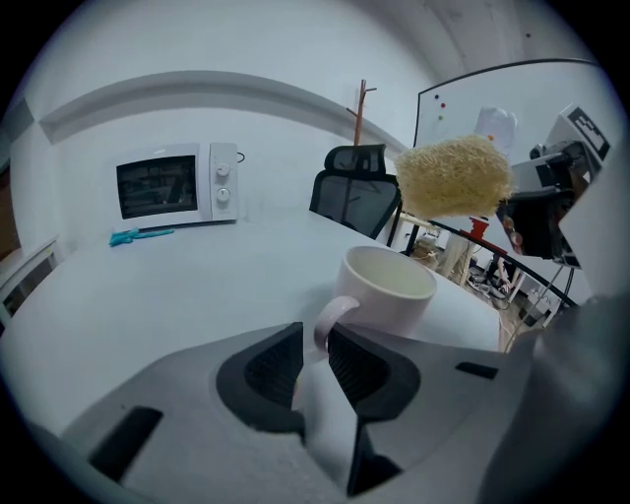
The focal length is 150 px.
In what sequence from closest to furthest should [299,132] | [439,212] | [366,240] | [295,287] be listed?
[439,212] → [295,287] → [366,240] → [299,132]

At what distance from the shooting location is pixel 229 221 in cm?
48.5

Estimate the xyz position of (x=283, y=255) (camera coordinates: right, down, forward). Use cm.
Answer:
(-6.8, 1.1, 31.3)

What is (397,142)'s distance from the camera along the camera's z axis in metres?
1.097

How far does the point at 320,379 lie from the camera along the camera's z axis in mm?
107

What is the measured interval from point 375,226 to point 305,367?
587 millimetres

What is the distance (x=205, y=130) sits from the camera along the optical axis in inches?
21.97

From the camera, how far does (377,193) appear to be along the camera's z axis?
595 mm

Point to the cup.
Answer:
(390, 291)

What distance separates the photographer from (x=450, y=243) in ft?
3.653

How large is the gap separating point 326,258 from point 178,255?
32.2cm

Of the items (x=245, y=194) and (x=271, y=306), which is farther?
(x=245, y=194)

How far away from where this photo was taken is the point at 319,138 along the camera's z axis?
89.4 cm

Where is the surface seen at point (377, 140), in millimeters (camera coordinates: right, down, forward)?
(568, -1001, 1105)

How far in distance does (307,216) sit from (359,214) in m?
0.246

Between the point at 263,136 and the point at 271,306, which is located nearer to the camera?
the point at 271,306

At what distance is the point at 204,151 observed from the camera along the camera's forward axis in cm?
31.7

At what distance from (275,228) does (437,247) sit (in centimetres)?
291.3
